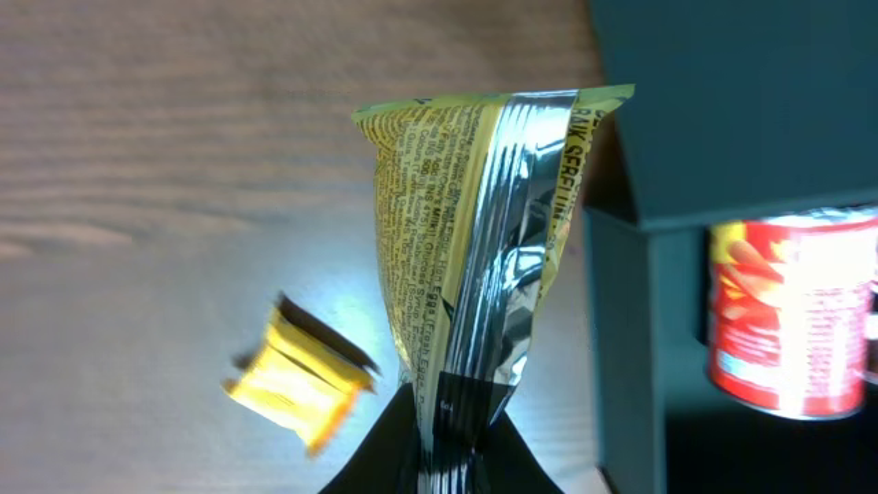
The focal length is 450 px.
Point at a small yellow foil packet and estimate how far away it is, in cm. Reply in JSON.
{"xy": [303, 382], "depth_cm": 25.3}
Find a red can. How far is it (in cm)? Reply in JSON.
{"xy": [790, 261], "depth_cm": 19.6}
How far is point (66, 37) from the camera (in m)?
0.23
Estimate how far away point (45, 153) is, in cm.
24.6
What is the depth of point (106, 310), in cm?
27.0
